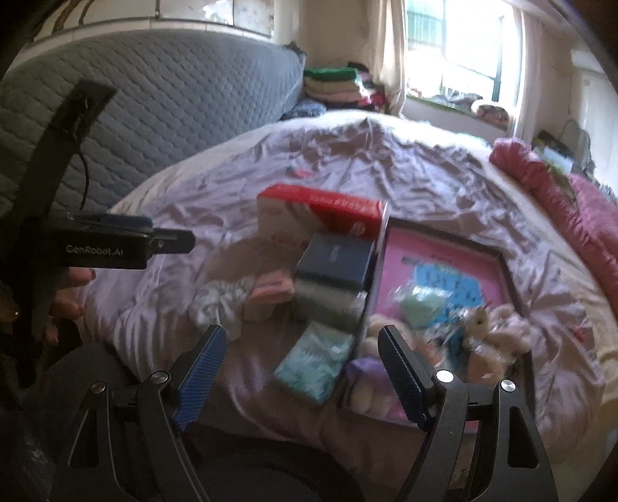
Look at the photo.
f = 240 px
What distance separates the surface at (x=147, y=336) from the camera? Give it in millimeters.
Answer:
235 millimeters.
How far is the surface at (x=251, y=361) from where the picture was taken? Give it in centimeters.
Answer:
22.3 centimeters.
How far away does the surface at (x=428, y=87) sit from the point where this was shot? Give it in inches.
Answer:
91.9 inches.
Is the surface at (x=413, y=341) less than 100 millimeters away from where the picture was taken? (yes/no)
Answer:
No.
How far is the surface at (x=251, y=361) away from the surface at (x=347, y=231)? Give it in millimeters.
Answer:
189 millimeters.
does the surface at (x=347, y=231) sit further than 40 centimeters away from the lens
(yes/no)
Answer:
No.
